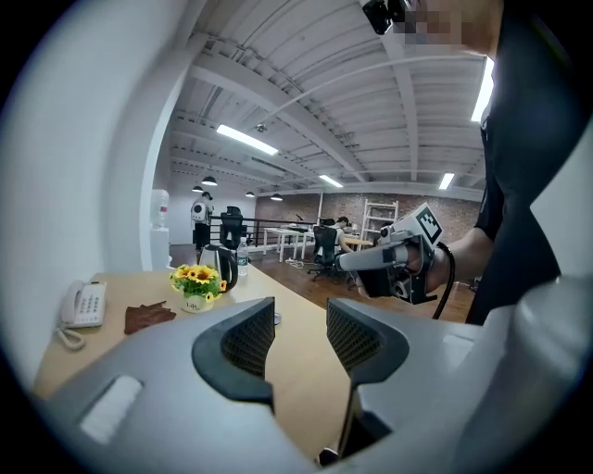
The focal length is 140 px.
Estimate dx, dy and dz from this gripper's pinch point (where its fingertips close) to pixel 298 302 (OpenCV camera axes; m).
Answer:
(-0.003, 0.265, 0.498)

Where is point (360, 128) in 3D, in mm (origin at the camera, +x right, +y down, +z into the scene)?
(1209, -2029, 2174)

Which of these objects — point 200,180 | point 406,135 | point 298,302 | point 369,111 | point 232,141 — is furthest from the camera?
point 200,180

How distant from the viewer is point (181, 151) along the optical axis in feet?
10.50

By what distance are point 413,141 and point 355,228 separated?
325.9 centimetres

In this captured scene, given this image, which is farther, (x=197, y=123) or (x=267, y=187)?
(x=267, y=187)

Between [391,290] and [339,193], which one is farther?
[339,193]

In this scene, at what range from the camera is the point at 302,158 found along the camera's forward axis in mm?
3937

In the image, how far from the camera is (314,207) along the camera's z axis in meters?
5.09

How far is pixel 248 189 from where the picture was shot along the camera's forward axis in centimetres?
533.0

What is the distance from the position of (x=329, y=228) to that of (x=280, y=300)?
1990mm

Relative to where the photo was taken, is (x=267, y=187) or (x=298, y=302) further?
(x=267, y=187)

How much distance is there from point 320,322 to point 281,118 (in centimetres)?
250.1

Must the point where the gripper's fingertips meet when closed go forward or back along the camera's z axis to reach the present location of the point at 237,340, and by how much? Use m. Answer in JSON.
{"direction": "back", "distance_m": 0.053}

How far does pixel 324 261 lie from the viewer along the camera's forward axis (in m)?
2.51

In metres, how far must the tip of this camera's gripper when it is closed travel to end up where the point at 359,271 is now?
0.14

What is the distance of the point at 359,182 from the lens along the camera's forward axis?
173.32 inches

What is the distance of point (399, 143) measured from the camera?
2235mm

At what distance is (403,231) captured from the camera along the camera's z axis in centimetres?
18.9

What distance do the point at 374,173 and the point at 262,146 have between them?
359.3 centimetres

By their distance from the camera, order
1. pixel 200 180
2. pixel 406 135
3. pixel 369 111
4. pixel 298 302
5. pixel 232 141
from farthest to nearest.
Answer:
pixel 200 180, pixel 232 141, pixel 406 135, pixel 369 111, pixel 298 302

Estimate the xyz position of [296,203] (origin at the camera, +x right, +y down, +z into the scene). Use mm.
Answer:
(-33, -1165, 5247)

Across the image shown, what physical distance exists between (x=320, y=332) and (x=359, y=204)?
4.92m

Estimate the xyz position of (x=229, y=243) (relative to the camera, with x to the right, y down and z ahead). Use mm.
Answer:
(-1302, 178, 2501)

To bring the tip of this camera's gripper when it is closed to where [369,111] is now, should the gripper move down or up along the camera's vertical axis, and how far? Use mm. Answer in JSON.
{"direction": "up", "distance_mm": 2055}

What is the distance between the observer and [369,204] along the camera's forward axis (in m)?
4.41

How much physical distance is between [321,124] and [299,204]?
3161 millimetres
